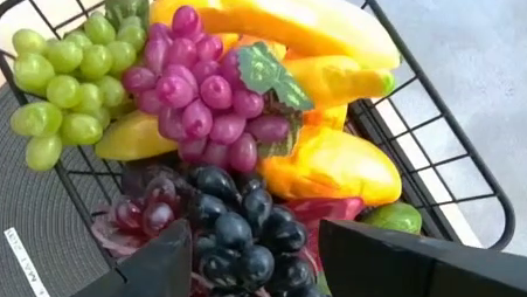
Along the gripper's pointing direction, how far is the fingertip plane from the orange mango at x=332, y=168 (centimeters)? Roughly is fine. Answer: 13
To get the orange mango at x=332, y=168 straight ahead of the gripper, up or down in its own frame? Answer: down
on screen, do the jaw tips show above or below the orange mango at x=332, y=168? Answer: below
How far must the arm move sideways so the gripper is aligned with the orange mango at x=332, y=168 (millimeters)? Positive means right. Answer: +59
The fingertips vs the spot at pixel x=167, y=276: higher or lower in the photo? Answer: higher
